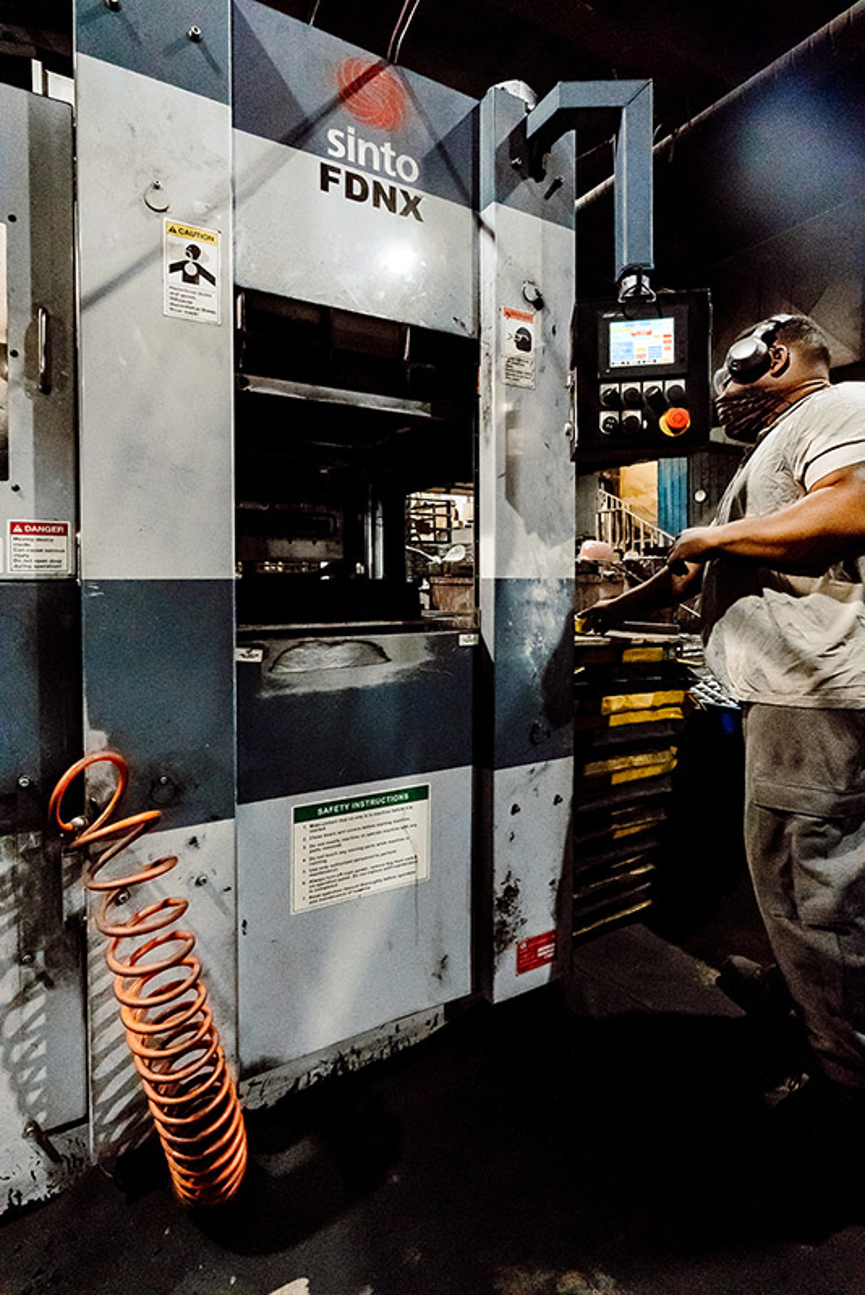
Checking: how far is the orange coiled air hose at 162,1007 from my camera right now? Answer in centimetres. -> The orange coiled air hose at 162,1007 sits about 141.2 centimetres away.
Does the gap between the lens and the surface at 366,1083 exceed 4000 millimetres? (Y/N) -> N.
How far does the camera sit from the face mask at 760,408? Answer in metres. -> Its depth is about 1.738 metres.
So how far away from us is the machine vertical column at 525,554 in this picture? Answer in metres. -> Somewhere near 1.739 metres.
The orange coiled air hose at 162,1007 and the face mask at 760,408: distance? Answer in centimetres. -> I get 176.2 centimetres.
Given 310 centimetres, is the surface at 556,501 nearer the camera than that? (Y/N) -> Y.
